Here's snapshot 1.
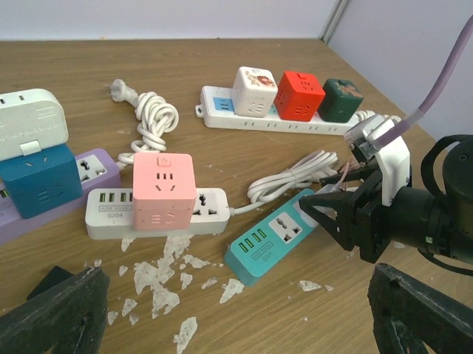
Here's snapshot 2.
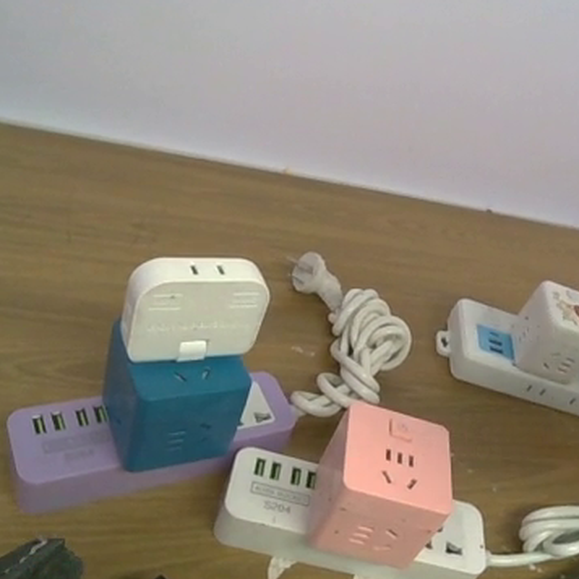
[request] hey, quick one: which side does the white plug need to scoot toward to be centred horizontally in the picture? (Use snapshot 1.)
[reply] Right
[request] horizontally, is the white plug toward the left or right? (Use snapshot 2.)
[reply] Right
